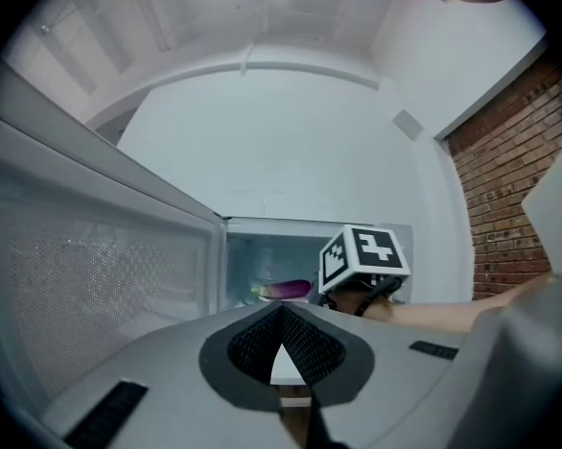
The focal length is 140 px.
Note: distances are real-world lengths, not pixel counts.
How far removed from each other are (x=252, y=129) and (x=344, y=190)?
23.36 inches

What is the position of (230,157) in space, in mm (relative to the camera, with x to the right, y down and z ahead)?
(-254, -340, 680)

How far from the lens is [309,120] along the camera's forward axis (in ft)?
2.490

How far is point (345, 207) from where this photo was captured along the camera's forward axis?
2.126 ft

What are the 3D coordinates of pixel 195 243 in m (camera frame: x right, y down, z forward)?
(-0.128, 0.027, 0.196)

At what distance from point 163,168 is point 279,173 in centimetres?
65.6

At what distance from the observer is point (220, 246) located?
0.267 meters

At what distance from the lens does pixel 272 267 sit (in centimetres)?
51.6

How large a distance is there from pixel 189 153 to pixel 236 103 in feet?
1.524

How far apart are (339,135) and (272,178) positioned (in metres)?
0.492

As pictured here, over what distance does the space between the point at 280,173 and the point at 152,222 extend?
62.1cm

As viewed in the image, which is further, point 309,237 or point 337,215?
point 337,215

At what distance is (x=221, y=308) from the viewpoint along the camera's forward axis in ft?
0.811

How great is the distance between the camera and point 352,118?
791mm

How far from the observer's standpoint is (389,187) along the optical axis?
69.1cm

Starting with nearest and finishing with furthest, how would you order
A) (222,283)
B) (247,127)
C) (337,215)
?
1. (222,283)
2. (337,215)
3. (247,127)

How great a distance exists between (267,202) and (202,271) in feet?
1.501

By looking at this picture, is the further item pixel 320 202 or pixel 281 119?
pixel 281 119

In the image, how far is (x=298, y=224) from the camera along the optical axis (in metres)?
0.289

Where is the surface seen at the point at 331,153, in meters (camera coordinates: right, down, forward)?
(0.267, -0.377, 0.710)

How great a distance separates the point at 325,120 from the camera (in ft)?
2.516

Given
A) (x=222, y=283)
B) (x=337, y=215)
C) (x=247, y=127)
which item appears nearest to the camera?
(x=222, y=283)
